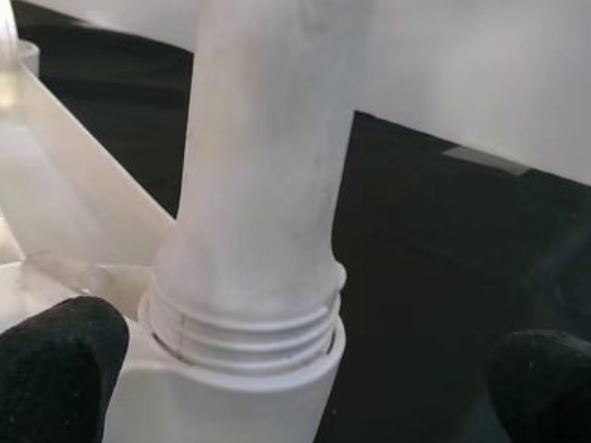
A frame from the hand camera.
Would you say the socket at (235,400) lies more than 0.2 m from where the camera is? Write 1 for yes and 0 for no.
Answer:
0
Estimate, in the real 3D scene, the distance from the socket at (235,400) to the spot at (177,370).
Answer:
0.016 m.
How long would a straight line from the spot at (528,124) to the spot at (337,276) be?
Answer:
0.338 m.
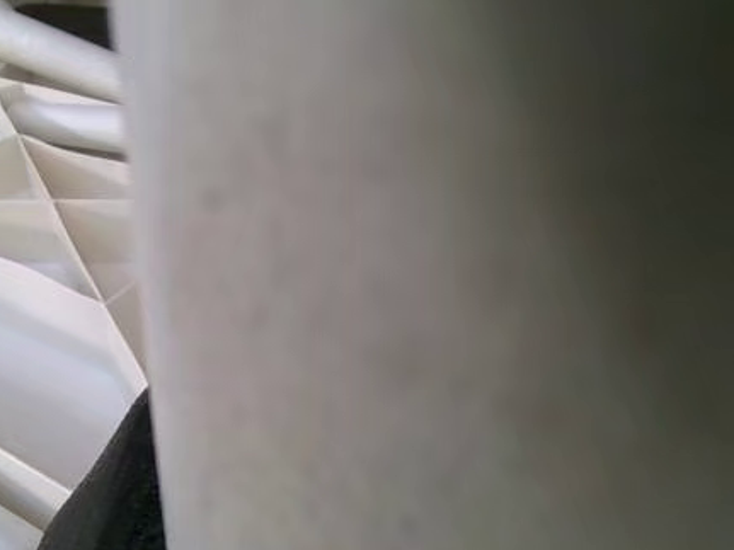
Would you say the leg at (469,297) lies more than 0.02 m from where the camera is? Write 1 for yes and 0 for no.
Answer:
1
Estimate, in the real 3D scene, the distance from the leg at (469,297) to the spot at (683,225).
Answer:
0.016 m.
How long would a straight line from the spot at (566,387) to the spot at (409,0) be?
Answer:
0.030 m.
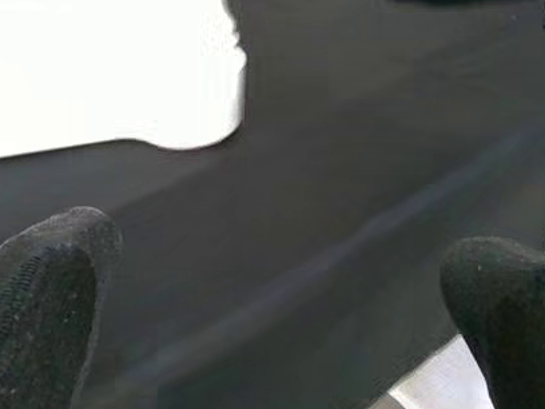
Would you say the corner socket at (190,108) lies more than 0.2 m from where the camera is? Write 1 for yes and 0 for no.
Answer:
1
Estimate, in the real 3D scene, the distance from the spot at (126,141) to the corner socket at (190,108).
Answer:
0.037 m.
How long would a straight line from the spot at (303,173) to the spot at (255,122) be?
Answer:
0.047 m.
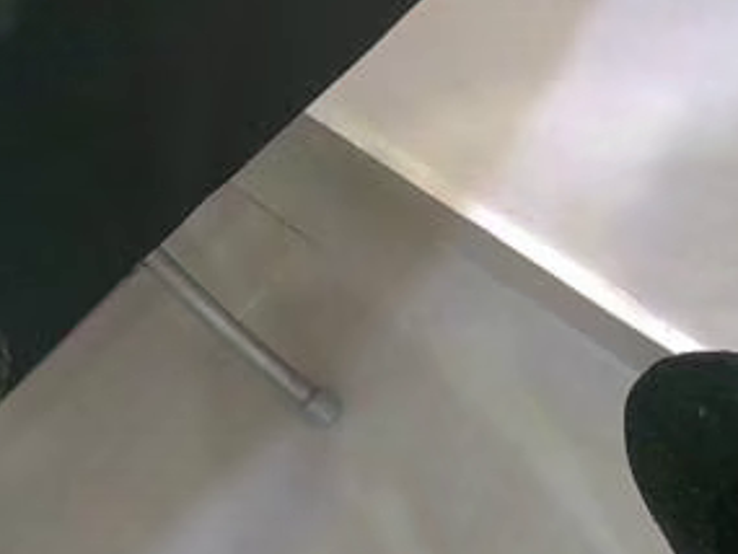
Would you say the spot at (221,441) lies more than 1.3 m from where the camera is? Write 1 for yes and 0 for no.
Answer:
0
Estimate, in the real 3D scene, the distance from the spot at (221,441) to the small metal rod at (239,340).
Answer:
0.085 m.
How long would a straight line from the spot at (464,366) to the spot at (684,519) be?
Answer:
0.782 m.
